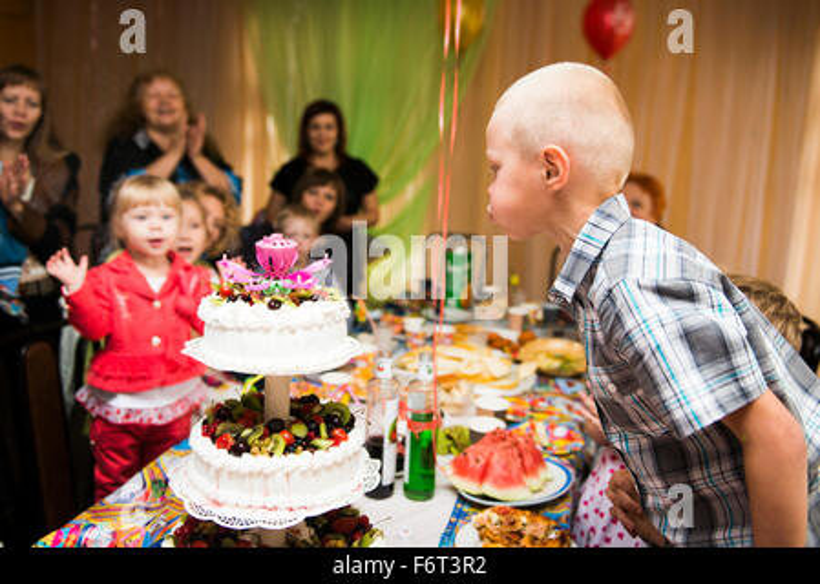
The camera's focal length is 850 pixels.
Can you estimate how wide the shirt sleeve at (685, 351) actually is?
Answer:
~0.129 m
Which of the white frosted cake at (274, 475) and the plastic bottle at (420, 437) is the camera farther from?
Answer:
The plastic bottle
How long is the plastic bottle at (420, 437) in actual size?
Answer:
~0.243 m
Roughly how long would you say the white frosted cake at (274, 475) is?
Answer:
~0.242 m
